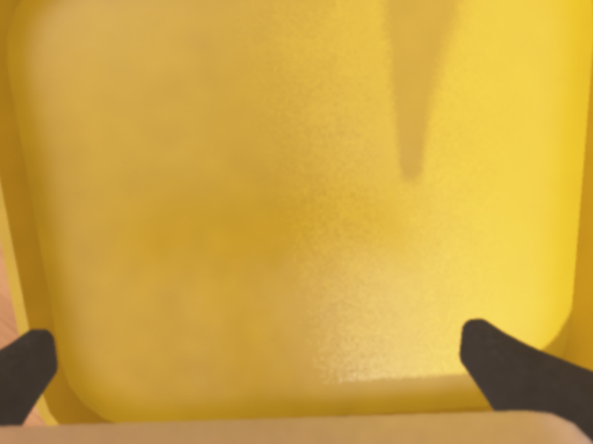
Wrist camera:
Does the tray at (308, 151) appear on the right-hand side relative to the gripper? Yes
Robot, how far are your fingertips from the spot at (62, 334)? 8.5 cm
Which side would I find the spot at (124, 206) on relative to my fingers, left or right? Left
What is the depth value of the tray at (308, 151)? 14.6 cm
Which vertical adjustment, up or down in the camera picture, aims the jaws straight at the tray at (308, 151)? Up
Say whether I should move up or down, in my camera's view, to point at the spot at (124, 206). Up
